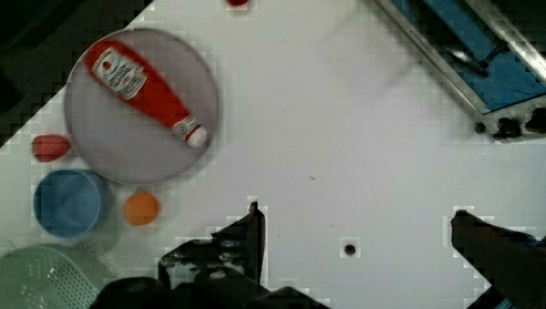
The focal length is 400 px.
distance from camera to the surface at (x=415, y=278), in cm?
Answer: About 66 cm
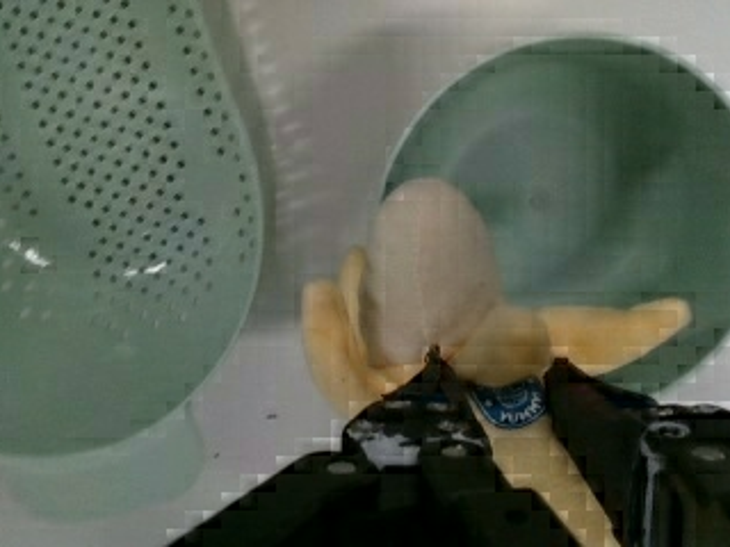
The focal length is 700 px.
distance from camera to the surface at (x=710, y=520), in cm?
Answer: About 10 cm
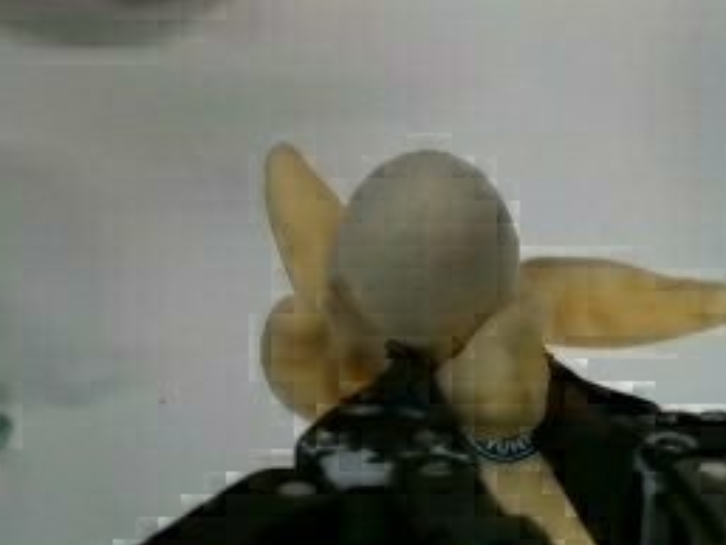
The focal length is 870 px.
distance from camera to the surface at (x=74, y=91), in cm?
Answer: About 38 cm
